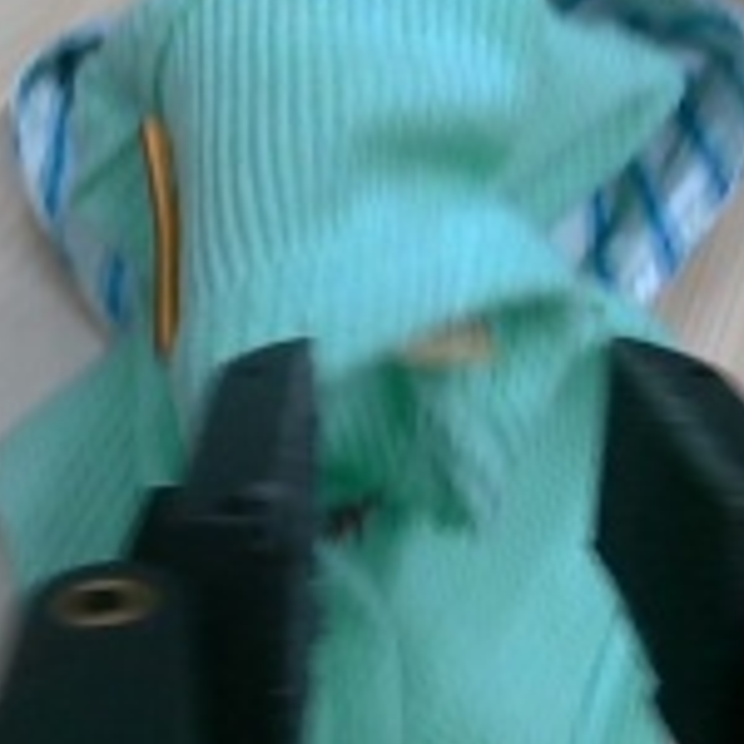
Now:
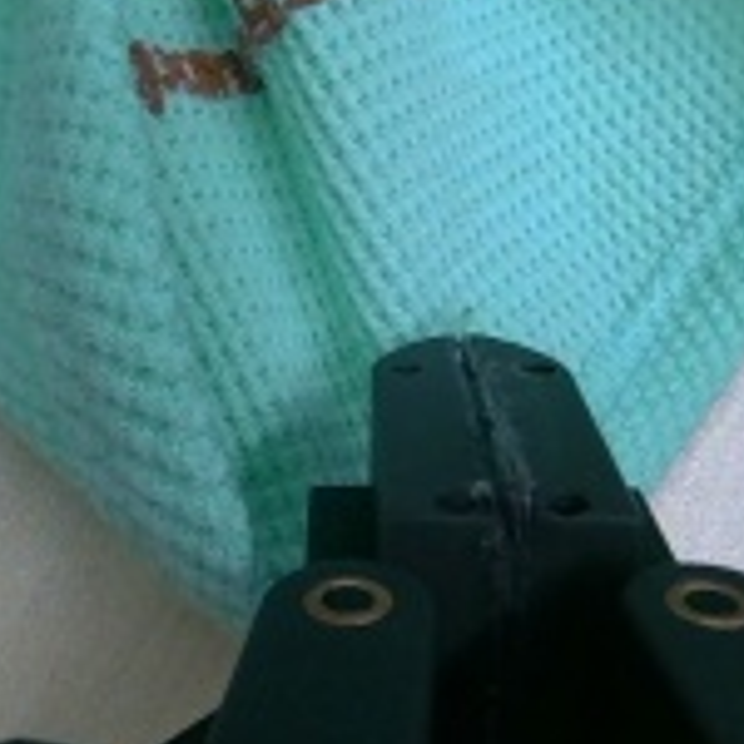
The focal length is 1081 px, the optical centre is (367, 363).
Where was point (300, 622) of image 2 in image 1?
on the gripper
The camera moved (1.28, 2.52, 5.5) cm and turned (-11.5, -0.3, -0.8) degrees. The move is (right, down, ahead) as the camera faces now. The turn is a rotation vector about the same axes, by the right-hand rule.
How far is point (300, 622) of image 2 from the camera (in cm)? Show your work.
Same point in image 1: it moves with the camera, so can't triangulate
Depth ≈ 6.7 cm
